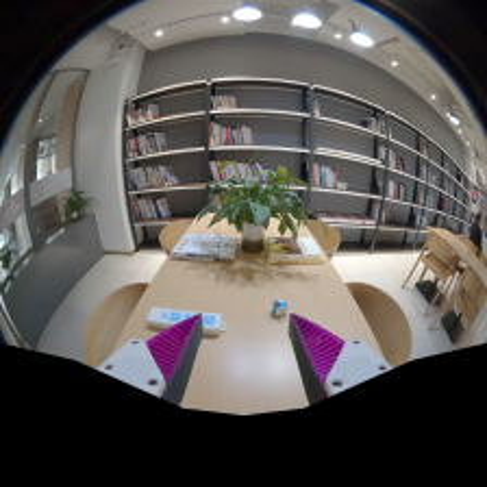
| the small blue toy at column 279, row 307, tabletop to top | 4.7 cm |
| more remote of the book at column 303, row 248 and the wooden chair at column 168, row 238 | the wooden chair |
